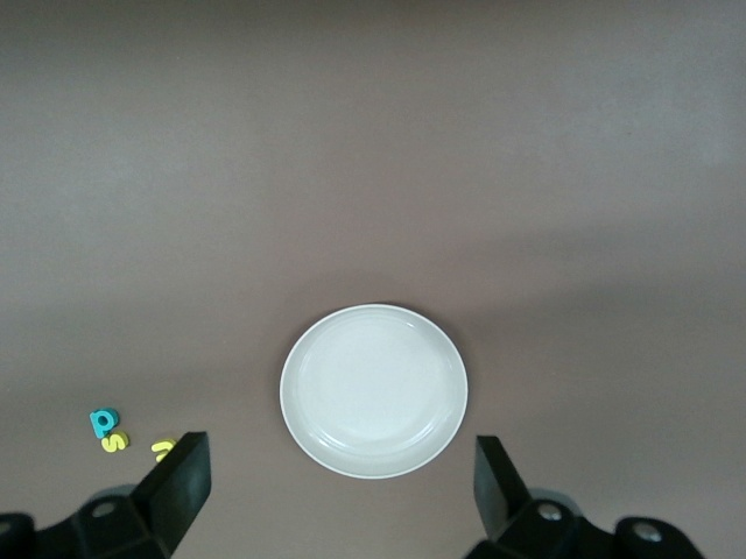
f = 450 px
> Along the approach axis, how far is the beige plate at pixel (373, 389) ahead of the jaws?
0.326 m
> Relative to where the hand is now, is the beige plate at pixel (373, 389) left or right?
right
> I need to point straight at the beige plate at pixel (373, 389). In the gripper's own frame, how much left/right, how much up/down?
right 0.011 m, down 0.098 m
